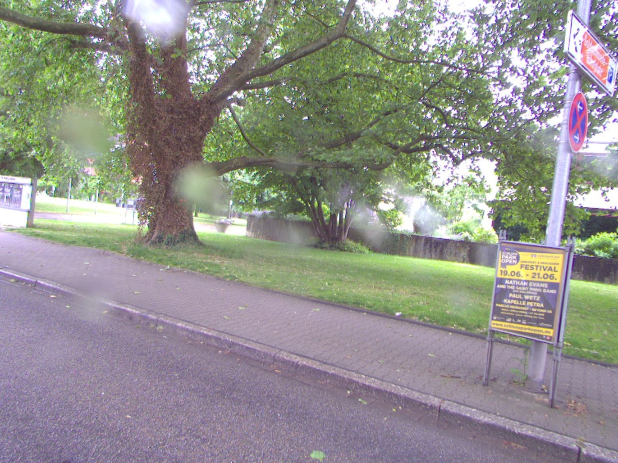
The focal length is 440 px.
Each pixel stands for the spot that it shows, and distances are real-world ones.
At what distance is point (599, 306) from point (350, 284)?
7.06 meters

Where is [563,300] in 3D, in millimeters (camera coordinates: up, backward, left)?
(-646, -4295, -2475)

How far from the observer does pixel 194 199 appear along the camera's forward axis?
46.5 ft

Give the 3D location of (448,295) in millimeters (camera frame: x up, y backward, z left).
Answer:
(-1459, -10440, -3279)

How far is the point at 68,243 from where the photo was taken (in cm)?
1313

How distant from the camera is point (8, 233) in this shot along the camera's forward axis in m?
14.8

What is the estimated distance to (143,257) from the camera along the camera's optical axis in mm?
11364

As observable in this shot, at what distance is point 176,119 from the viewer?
43.8ft

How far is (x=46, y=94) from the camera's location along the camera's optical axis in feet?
57.1

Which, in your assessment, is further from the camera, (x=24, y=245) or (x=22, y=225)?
(x=22, y=225)

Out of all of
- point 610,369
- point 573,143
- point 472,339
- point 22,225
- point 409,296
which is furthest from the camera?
point 22,225

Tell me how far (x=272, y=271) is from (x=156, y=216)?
14.5ft

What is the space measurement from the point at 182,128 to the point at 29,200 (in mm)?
7200

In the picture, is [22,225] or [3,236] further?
[22,225]

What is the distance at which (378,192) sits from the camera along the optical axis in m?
22.3

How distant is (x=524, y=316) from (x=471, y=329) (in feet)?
9.14

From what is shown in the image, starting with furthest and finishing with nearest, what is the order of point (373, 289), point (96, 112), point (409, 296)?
point (96, 112), point (373, 289), point (409, 296)

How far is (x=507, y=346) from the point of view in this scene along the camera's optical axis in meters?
6.54

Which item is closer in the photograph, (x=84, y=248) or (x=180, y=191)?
(x=84, y=248)

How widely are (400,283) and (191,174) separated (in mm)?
6995

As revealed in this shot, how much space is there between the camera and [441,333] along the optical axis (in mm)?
6944

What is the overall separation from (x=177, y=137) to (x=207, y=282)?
18.5 ft

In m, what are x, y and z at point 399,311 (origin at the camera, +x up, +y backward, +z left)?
(-1.36, -7.80, -1.58)
